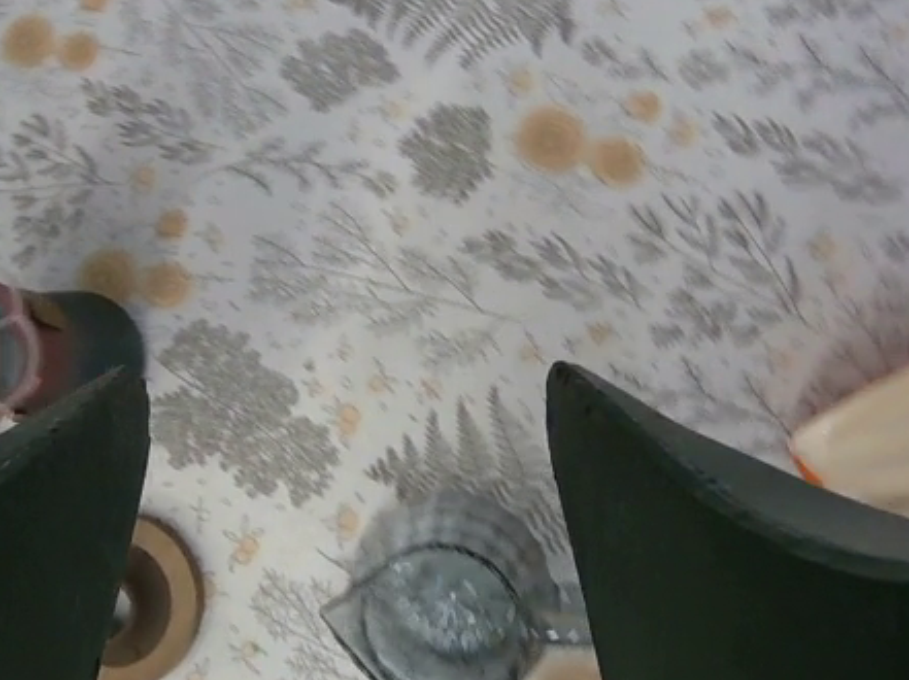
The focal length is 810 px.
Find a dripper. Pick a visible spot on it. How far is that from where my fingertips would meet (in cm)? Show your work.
Where the fingertips would meet: at (342, 388), depth: about 14.9 cm
Dripper: at (452, 608), depth: about 44.4 cm
Forward = object depth - fingertip depth = 44.4 - 14.9 = 29.5 cm
Right of the fingertips: about 5.7 cm
Down from the fingertips: about 16.0 cm
Distance = sqrt(forward^2 + right^2 + down^2) = sqrt(29.5^2 + 5.7^2 + 16.0^2) = 34.0 cm
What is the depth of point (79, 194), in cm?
52.8
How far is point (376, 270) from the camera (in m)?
0.486
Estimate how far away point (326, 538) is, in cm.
46.4
